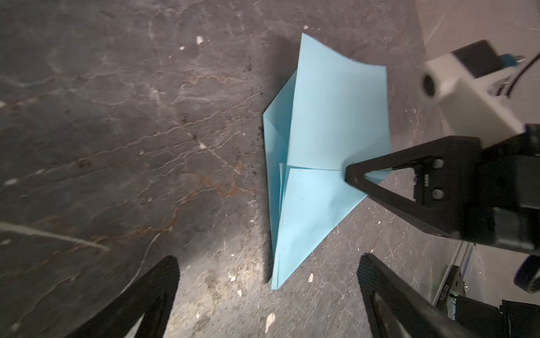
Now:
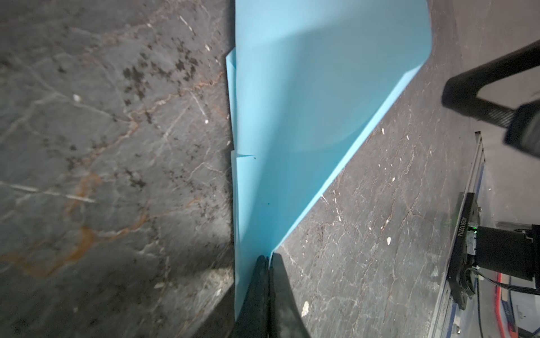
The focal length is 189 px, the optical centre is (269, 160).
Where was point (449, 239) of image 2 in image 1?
[430, 298]
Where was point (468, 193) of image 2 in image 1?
[453, 266]
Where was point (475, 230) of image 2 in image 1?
[455, 297]
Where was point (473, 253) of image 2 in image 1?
[453, 318]
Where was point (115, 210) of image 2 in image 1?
[245, 181]
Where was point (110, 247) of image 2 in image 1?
[241, 195]
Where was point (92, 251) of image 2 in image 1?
[235, 194]
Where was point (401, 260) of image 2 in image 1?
hidden
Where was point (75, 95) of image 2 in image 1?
[243, 133]
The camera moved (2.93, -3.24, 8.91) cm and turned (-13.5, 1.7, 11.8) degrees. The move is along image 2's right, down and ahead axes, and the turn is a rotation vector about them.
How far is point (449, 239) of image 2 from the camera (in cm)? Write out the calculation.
In image 1: (430, 298)
Lens distortion: small, but non-square pixels can throw off triangulation
Depth by eye ≈ 29.2 cm
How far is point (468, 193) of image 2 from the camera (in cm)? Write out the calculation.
In image 1: (453, 266)
Lens distortion: small, but non-square pixels can throw off triangulation
Depth by eye ≈ 36.6 cm
